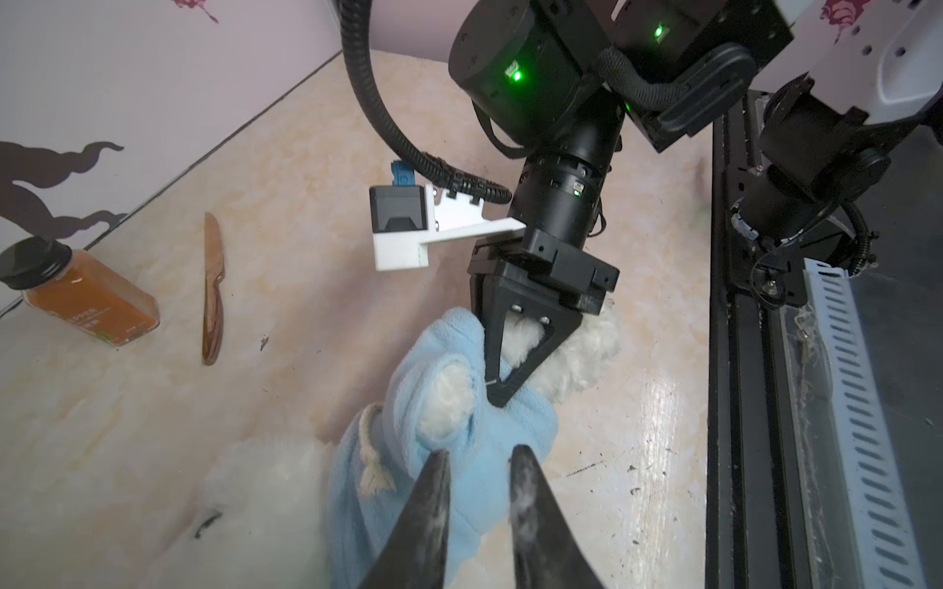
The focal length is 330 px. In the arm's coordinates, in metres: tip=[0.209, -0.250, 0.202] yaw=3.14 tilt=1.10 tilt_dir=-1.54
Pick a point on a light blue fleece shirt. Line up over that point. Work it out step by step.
Light blue fleece shirt: at (483, 477)
Spot straight below the gripper: (485, 502)
Error right in the picture: about -0.001 m
Error up in the picture: about 0.011 m
Picture right, in the arm's axes = (cos(yaw), sin(yaw)) = (cos(3.14), sin(3.14)) = (-1.000, 0.002)
Picture up, in the arm's axes = (-sin(yaw), cos(yaw)) = (-0.002, -1.000)
Move = error right * picture right + error up * picture up = -0.001 * (-1.000, 0.002) + 0.011 * (-0.002, -1.000) = (0.001, -0.011) m
Goal = tip + move = (0.209, -0.250) + (0.001, -0.011) = (0.210, -0.261) m
Distance to move = sqrt(0.001^2 + (-0.011)^2) = 0.011 m
Lined up before moving (within 0.02 m)? 0.011 < 0.02, so yes
